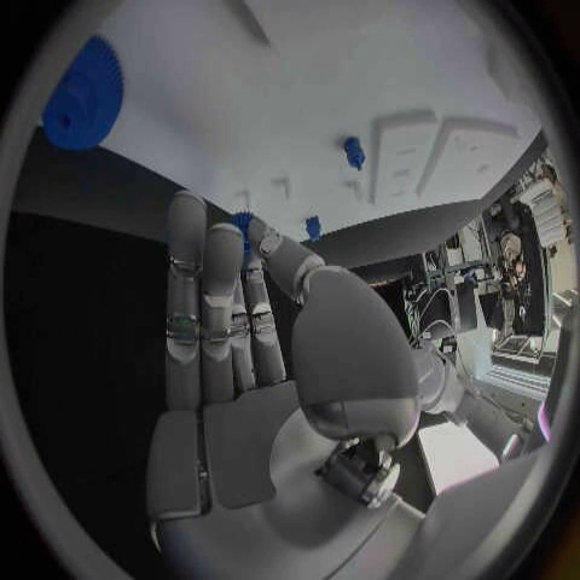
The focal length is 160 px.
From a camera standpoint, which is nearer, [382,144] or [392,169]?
[382,144]

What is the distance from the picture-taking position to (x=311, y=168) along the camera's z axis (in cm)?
13.0

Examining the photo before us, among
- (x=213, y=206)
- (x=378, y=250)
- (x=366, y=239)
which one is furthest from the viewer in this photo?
(x=378, y=250)

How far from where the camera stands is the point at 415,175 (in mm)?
126

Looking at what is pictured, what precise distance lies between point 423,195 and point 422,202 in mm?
22

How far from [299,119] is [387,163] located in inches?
3.49

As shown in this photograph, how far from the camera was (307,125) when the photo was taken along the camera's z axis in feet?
0.294

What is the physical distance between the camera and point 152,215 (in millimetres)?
148

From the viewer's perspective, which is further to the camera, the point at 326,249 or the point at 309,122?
the point at 326,249

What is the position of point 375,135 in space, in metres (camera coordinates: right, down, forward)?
(0.070, -0.096, 0.094)

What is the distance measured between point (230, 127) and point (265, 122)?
0.076 feet

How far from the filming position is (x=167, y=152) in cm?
8.4

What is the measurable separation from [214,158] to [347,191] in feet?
0.459

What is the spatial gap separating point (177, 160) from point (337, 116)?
0.119m

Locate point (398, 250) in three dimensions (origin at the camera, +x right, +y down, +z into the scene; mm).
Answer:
(358, -100, 440)

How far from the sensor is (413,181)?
0.136m

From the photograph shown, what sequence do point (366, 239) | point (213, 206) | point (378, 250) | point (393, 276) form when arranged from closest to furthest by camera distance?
point (213, 206)
point (366, 239)
point (378, 250)
point (393, 276)

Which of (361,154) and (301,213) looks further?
(301,213)

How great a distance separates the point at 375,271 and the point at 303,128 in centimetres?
130.0

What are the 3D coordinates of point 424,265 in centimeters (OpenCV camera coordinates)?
(97.4, -13.7, 88.8)

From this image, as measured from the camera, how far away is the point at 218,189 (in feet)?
0.445

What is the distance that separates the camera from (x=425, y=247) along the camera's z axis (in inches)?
16.47

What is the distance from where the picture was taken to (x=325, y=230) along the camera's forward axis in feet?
0.842
